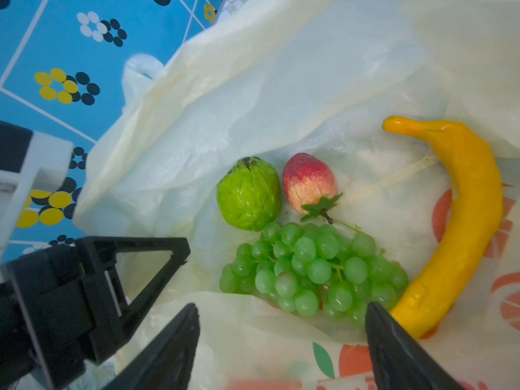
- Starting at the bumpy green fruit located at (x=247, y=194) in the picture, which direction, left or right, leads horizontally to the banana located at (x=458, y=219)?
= right
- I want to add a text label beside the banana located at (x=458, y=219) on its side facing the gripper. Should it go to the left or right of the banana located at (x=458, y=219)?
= left
